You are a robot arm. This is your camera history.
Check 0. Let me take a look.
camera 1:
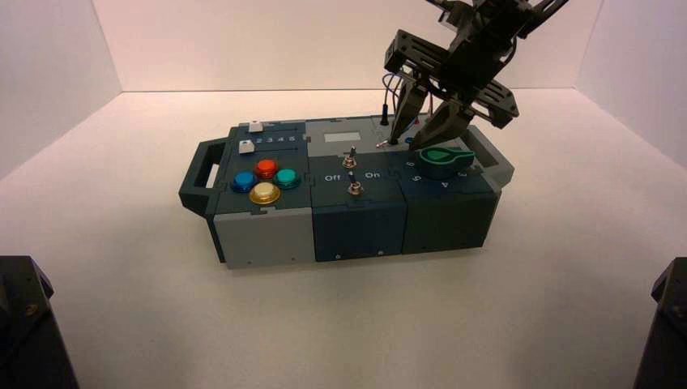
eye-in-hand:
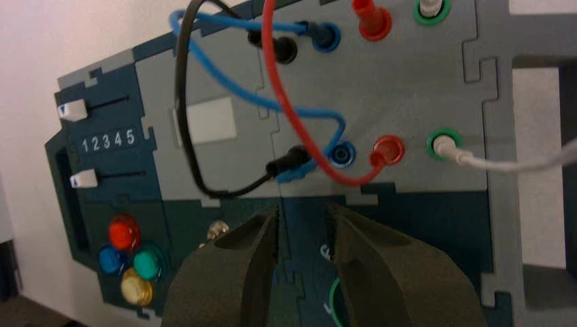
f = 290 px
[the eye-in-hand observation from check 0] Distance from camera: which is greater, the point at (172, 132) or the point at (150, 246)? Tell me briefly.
Looks like the point at (150, 246).
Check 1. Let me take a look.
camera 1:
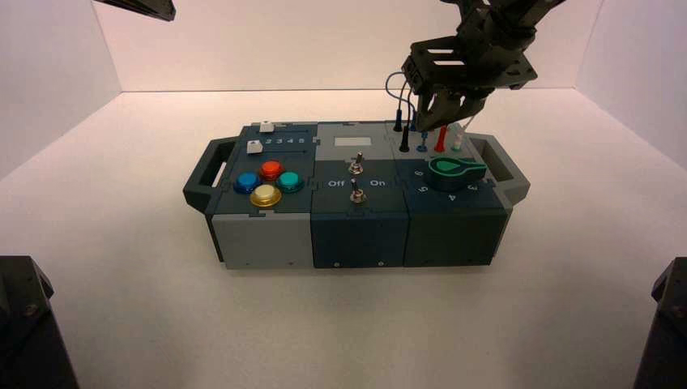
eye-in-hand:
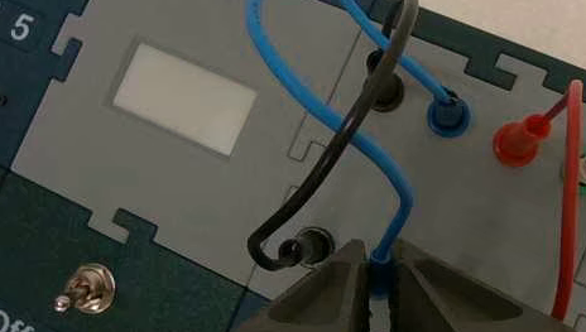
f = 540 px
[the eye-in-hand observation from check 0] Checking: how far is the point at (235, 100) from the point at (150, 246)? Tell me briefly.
Looks like 13.9 centimeters.
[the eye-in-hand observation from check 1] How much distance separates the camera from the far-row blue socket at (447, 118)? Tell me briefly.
Around 17.1 centimeters.
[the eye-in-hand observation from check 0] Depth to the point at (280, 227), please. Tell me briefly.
It's 16.9 centimeters away.
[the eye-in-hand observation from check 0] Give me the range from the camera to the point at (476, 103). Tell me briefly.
It's roughly 11.7 centimeters from the lens.
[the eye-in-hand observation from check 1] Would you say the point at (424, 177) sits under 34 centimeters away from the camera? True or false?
True
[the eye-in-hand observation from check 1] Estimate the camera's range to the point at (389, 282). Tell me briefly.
Somewhere near 13.4 centimeters.
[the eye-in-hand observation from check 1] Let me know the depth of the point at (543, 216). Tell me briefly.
16.5 centimeters, roughly.
